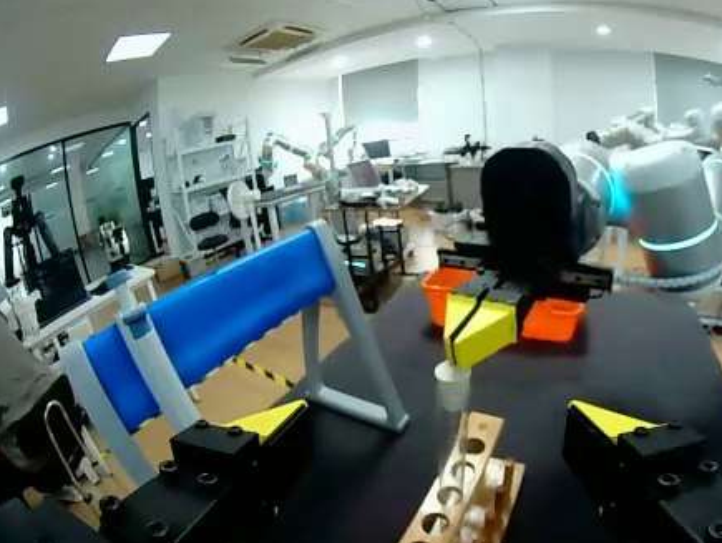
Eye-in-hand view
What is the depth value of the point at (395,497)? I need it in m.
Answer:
Approximately 0.33 meters.
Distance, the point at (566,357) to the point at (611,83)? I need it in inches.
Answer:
Approximately 203 inches.
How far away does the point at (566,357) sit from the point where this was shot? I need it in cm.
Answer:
Approximately 49 centimeters.
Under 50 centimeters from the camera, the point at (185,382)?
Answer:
Yes.
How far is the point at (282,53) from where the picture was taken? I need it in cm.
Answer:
Approximately 418 centimeters.
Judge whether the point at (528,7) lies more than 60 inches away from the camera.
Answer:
Yes.
